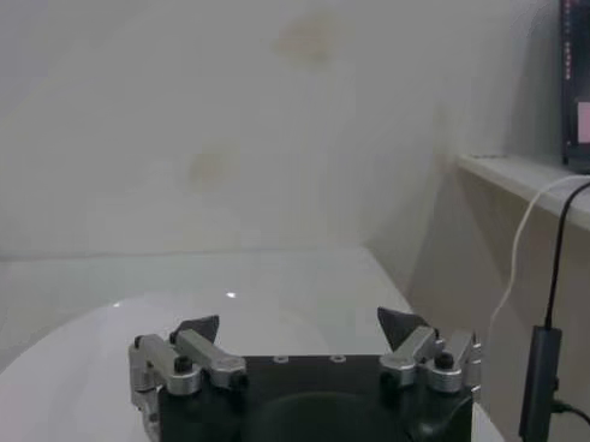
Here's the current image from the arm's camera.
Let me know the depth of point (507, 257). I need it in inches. 29 inches or so.
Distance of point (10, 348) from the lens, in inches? 16 inches from the camera.
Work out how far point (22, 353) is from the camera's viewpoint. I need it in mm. I'd say 410 millimetres.
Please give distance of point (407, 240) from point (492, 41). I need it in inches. Roughly 13 inches.
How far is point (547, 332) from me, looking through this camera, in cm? It's 44 centimetres away.
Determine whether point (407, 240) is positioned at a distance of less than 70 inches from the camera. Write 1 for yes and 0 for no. 1
